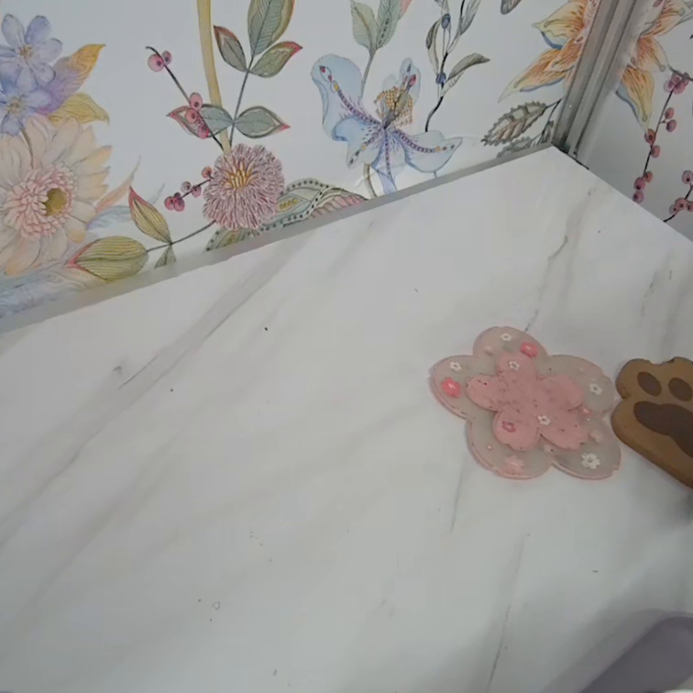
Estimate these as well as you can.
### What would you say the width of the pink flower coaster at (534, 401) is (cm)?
15 cm.

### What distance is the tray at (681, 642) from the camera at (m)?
0.38 m.

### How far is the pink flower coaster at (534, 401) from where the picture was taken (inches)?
20 in.

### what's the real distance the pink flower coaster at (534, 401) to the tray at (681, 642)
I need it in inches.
7 in.

